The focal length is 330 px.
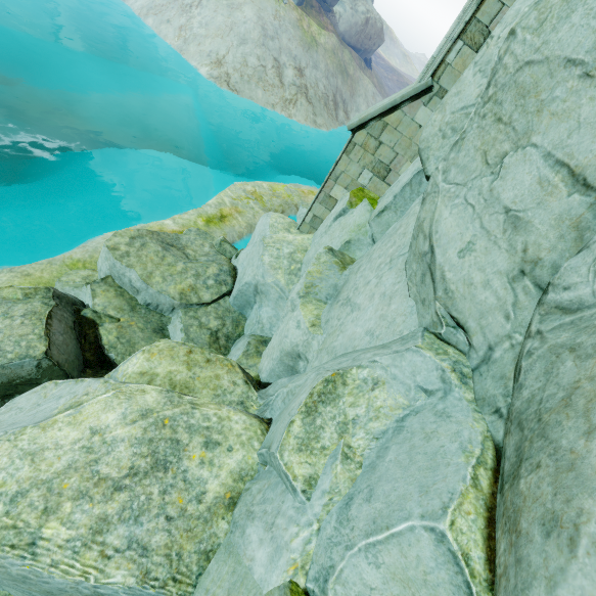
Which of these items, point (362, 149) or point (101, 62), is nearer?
point (362, 149)

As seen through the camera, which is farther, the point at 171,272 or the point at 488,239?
the point at 171,272

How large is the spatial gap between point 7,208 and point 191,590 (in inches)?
701

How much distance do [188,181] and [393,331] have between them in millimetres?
19968

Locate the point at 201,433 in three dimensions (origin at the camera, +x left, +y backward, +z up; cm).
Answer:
(97, -330, -138)

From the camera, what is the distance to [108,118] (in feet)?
82.7

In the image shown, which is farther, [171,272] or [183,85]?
[183,85]

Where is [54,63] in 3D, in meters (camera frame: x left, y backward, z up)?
(17.55, -24.89, 16.87)

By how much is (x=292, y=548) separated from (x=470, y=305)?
233 centimetres

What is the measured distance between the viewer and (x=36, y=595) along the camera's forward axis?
3216 millimetres

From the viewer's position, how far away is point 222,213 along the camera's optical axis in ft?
59.4

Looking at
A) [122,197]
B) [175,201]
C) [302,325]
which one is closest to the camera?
[302,325]

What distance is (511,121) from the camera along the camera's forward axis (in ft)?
8.18

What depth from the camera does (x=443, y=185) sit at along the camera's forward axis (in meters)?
3.12

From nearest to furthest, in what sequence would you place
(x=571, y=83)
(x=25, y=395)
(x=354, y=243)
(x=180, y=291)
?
(x=571, y=83) < (x=25, y=395) < (x=354, y=243) < (x=180, y=291)

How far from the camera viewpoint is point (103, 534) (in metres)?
2.61

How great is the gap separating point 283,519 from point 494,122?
3562 mm

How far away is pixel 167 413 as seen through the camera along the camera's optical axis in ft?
10.7

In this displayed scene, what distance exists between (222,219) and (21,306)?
39.5 feet

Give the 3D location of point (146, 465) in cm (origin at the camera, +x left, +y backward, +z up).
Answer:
(138, -298, -154)

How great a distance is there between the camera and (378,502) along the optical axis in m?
2.06

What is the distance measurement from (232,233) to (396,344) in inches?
610

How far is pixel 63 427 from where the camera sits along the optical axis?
9.66 feet
